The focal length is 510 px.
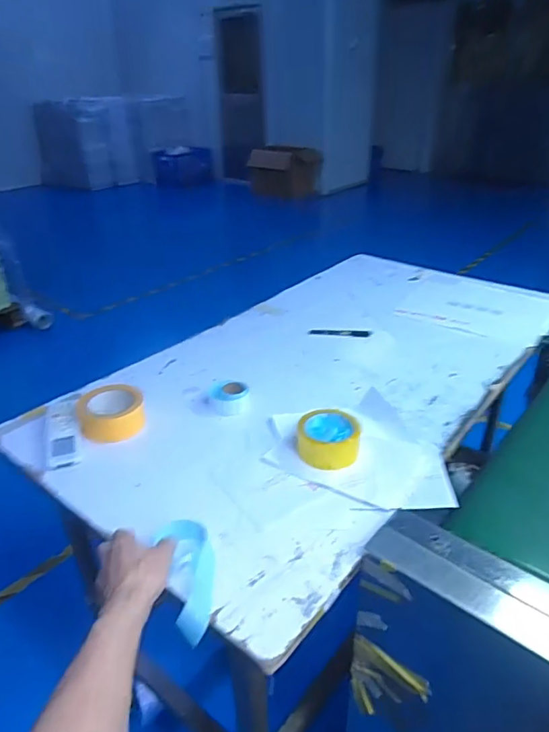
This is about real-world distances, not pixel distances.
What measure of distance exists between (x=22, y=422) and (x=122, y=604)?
0.544 m

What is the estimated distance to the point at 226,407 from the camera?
913mm

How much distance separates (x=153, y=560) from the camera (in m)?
0.540

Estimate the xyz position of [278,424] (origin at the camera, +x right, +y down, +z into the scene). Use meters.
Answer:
(0.007, 0.099, 0.870)

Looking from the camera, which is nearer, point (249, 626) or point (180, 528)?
point (249, 626)

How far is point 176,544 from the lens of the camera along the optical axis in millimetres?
633

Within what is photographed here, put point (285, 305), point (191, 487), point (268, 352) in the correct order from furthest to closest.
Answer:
point (285, 305) > point (268, 352) > point (191, 487)

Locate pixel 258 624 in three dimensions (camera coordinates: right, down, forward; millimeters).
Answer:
(-18, 283, 562)

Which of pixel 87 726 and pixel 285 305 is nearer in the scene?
pixel 87 726

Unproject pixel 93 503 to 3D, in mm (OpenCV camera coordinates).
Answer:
(-255, 194, 724)

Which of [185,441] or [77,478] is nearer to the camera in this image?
[77,478]

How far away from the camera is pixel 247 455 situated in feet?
2.630

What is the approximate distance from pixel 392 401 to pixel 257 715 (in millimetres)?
543

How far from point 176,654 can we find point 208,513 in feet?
1.769

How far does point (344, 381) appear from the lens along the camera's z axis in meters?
1.000

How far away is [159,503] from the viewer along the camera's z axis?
2.384 feet

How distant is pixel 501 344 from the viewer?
1086mm

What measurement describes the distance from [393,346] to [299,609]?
669 mm

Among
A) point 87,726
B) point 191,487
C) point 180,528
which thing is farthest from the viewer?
point 191,487

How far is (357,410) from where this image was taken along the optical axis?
90.1cm

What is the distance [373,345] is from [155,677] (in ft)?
2.689

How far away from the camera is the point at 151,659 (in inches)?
41.08

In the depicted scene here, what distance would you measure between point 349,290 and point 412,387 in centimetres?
49.0
